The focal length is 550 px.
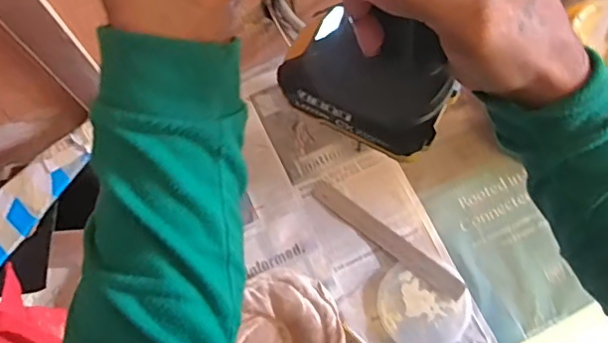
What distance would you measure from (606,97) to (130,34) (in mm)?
239

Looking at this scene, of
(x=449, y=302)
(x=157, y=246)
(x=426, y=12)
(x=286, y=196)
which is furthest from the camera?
(x=286, y=196)

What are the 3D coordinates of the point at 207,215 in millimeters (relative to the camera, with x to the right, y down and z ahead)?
(-51, 23, 291)

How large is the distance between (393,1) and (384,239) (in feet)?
1.689

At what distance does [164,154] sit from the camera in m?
0.270

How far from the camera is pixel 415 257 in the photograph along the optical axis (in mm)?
717

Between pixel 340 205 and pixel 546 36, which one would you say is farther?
pixel 340 205

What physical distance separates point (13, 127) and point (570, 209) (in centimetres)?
65.6

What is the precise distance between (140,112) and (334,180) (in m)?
0.520

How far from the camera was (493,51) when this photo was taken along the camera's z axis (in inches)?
9.66

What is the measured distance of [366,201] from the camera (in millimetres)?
753

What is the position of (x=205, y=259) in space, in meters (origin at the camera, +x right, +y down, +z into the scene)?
(-0.052, 0.047, 0.295)

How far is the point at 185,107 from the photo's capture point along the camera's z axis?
266 mm

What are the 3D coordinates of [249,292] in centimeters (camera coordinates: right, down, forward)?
(-6.9, 15.4, 70.6)

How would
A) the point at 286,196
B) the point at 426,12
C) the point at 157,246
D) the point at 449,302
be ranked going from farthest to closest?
the point at 286,196 > the point at 449,302 > the point at 157,246 > the point at 426,12

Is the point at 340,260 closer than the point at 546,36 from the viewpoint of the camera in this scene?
No

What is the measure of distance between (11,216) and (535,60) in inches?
24.15

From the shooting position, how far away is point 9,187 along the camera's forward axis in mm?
668

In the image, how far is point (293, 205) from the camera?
755 mm

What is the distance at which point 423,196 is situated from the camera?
752mm

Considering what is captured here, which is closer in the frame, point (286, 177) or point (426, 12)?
point (426, 12)

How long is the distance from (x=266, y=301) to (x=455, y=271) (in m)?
0.244

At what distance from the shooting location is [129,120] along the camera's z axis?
0.262 m
